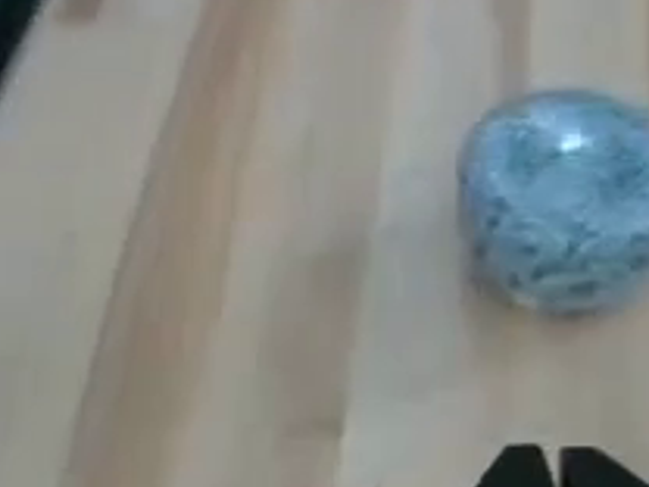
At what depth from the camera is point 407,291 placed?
0.997 feet

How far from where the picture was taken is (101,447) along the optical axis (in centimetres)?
28.2

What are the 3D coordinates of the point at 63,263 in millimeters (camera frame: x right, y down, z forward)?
(-78, 7, 328)

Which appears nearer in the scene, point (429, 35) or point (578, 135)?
point (578, 135)

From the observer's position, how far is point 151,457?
10.97 inches

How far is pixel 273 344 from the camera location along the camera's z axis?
29.7cm

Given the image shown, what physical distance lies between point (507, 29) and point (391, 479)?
185 millimetres

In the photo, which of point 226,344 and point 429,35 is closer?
point 226,344

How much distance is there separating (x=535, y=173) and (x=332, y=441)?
91 millimetres

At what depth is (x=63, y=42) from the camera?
0.399 meters

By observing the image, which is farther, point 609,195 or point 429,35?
point 429,35

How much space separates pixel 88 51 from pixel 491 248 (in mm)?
188

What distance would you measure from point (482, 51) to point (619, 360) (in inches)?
5.46

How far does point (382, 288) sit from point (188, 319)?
0.057m

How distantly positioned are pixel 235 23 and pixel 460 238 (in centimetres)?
13.5

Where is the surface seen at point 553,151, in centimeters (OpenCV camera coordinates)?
(6.3, -2.5, 27.7)

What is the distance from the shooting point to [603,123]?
11.08 inches

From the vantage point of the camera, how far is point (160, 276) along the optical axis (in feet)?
1.049

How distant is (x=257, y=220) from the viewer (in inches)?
12.97

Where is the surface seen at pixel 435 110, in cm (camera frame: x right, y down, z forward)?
(3.9, -4.5, 35.2)

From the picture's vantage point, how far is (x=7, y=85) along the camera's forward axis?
1.269 feet
